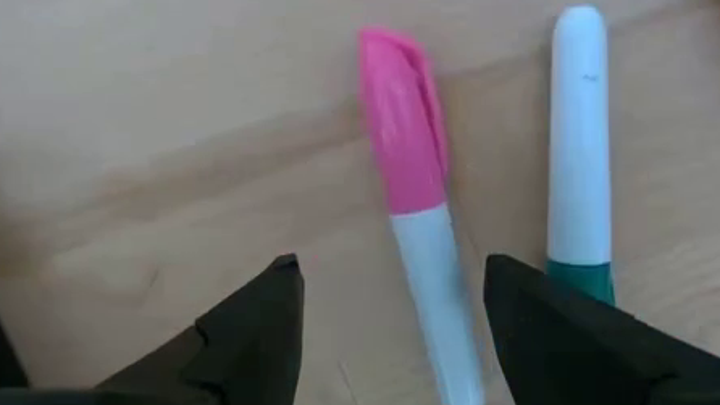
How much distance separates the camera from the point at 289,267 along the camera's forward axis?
10.1 cm

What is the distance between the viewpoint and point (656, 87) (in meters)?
0.117

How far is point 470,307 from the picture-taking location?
0.418 ft

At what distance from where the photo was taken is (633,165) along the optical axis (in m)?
0.121

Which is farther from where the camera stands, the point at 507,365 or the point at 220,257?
the point at 220,257

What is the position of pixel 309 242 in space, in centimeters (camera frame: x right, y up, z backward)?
(-1.3, -1.0, -12.9)

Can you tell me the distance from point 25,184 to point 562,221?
13.0cm

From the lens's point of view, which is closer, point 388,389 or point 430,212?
point 430,212

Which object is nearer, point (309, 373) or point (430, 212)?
point (430, 212)

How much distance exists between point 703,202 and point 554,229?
0.036 m

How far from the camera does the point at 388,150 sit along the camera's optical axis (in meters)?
0.114

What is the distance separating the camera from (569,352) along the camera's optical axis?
7.6 centimetres

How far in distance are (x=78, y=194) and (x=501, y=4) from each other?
11.2cm

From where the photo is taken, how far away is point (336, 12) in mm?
117

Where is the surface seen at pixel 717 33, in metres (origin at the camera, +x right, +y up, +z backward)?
(0.078, 0.037, -0.114)

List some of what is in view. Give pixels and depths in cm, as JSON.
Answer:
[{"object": "pink-capped white marker", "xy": [417, 250], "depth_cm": 11.8}, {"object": "green-ended white marker", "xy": [580, 144], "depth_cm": 11.2}]

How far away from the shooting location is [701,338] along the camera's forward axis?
0.422 ft

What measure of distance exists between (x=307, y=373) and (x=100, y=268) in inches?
2.36
